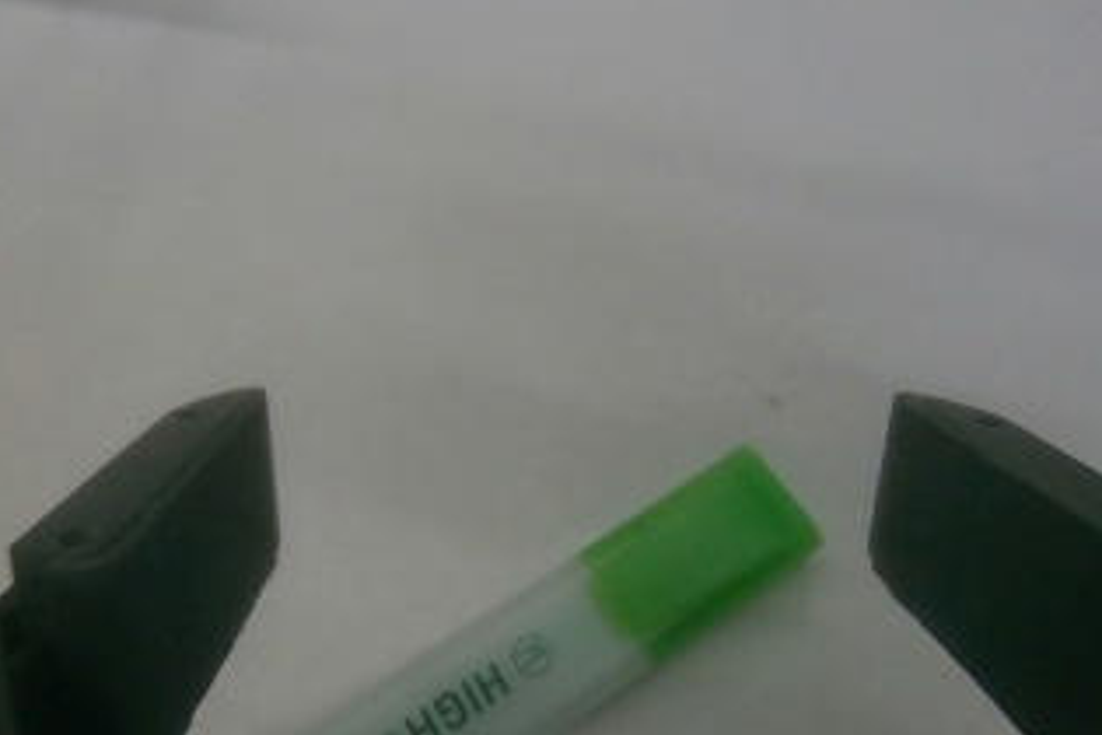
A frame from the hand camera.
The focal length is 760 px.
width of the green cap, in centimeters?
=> 2.2 centimeters
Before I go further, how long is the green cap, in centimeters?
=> 4.0 centimeters
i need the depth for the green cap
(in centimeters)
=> 13.9 centimeters
